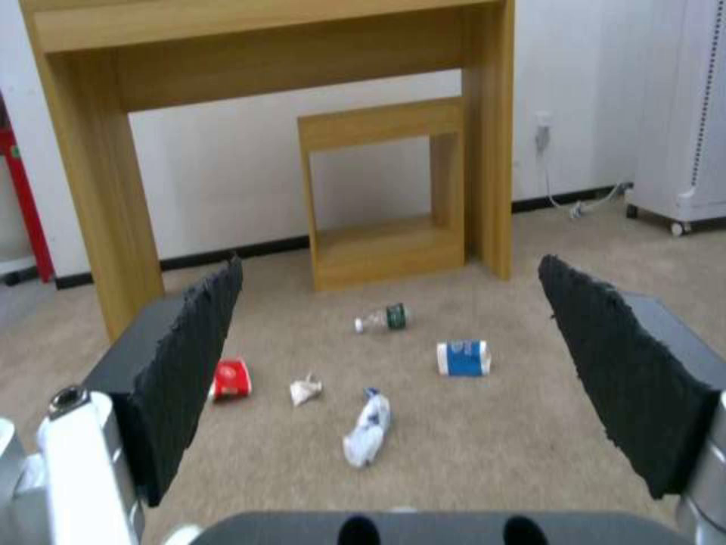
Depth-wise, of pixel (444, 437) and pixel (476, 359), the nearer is pixel (444, 437).
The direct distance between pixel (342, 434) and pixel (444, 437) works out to 8 inches.
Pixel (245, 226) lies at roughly 69 inches from the camera.
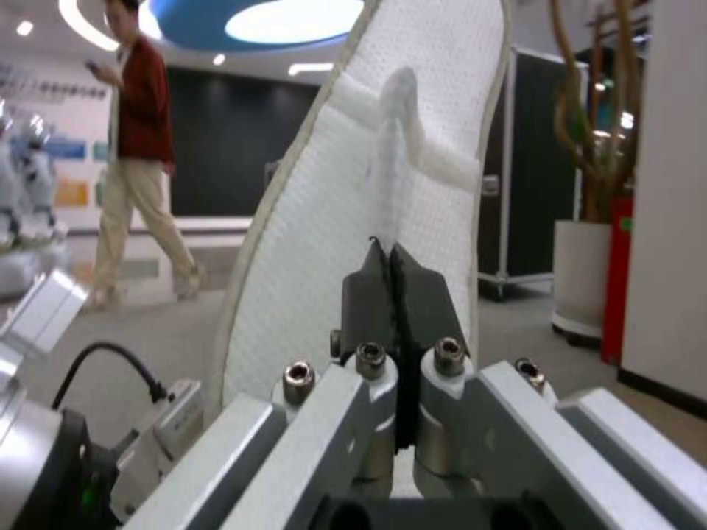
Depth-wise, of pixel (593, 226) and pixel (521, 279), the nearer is pixel (593, 226).
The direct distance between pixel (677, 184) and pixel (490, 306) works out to 53 inches.
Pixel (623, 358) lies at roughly 55 inches from the camera.
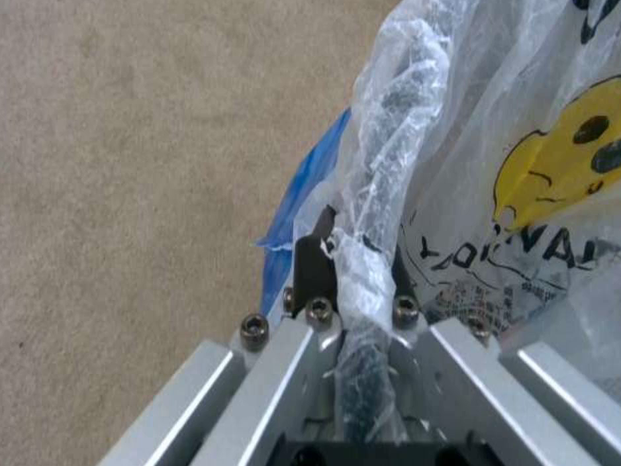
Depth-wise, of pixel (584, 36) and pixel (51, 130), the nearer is pixel (584, 36).
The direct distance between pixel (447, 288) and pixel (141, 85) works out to 19 inches.
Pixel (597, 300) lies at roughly 8 inches from the camera.
